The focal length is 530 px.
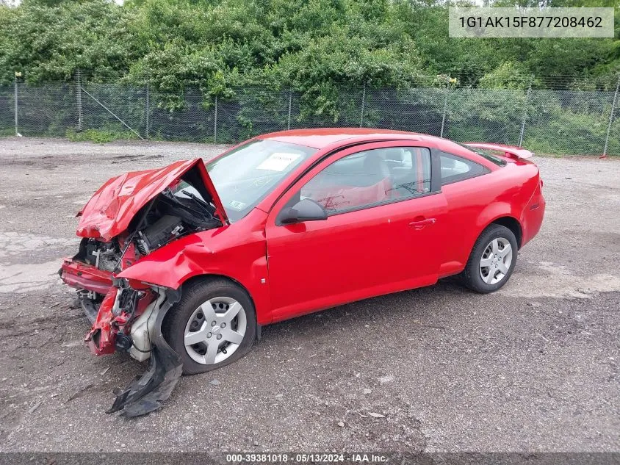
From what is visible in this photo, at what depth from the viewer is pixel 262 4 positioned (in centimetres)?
2400

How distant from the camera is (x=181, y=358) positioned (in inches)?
134

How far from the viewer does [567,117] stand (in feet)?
60.2

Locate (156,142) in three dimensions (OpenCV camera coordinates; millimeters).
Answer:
(-5643, -3286, 19301)

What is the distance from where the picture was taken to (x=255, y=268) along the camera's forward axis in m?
3.69

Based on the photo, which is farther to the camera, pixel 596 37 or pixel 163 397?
pixel 596 37

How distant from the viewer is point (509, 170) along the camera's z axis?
5.18 m

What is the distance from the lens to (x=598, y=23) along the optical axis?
25.4 meters

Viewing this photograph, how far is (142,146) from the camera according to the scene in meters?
18.1

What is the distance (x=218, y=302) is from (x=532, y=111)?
1794 cm

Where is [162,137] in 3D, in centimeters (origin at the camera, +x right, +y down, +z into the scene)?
(-555, -360, 1982)

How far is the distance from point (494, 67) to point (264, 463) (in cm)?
2647

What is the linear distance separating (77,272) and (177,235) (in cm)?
86

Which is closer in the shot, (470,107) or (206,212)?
(206,212)

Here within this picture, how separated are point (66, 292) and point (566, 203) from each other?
863 centimetres

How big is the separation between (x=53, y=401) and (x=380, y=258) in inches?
98.8

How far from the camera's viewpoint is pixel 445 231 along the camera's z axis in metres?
4.56

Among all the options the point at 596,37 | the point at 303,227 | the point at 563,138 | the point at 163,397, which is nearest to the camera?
the point at 163,397

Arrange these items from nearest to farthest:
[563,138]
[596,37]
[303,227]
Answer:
[303,227] → [563,138] → [596,37]

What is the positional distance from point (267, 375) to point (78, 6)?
992 inches

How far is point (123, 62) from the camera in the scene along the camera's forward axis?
21.2m

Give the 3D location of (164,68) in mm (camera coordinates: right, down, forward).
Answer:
(-5445, -6148, 19754)
